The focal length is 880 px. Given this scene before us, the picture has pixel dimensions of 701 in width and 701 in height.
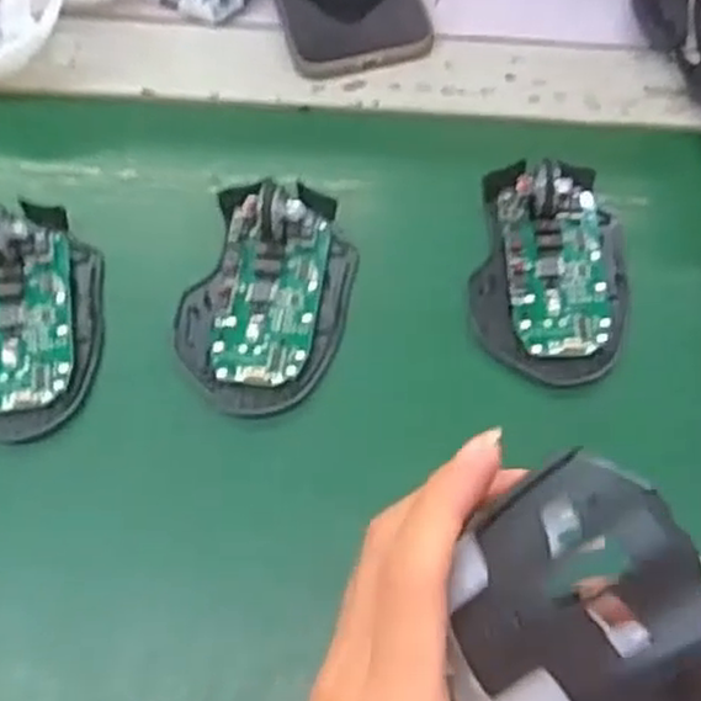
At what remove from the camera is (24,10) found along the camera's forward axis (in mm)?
470

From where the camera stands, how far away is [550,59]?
481 mm

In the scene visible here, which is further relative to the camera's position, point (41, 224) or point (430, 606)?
point (41, 224)

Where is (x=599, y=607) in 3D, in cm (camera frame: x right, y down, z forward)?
(6.0, 6.2, 20.1)

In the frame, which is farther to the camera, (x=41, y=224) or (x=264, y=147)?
(x=264, y=147)

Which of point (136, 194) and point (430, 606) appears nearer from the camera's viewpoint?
point (430, 606)

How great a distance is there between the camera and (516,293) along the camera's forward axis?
1.347ft

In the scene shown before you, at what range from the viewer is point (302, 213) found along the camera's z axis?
17.01 inches

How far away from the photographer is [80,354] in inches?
16.37

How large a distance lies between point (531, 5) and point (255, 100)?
0.540 feet

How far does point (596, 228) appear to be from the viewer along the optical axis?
0.425 metres

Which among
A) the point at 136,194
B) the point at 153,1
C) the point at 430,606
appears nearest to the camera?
the point at 430,606

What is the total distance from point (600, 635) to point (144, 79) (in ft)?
1.300

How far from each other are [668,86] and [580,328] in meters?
0.161

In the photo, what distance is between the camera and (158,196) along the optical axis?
17.99 inches

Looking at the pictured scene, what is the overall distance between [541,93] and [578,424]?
0.602 ft

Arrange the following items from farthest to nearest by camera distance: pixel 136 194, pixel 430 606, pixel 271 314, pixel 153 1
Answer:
1. pixel 153 1
2. pixel 136 194
3. pixel 271 314
4. pixel 430 606

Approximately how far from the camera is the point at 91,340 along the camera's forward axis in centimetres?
42.0

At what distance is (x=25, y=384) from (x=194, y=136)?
18.1 centimetres

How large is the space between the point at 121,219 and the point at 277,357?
0.114 meters

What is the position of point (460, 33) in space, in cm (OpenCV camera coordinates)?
(6.3, -17.2, 49.3)

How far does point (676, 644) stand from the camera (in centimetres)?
18.9

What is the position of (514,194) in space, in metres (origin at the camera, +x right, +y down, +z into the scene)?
(0.081, -0.074, 0.424)
